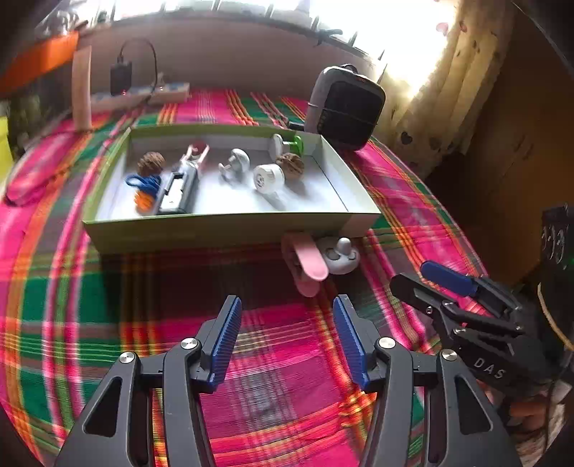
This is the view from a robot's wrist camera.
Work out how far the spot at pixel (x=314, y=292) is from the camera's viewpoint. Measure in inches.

6.1

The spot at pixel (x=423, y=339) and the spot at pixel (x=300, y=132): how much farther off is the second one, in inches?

3.7

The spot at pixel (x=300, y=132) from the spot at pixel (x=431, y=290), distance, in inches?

9.1

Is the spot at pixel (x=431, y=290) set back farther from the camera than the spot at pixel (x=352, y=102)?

No

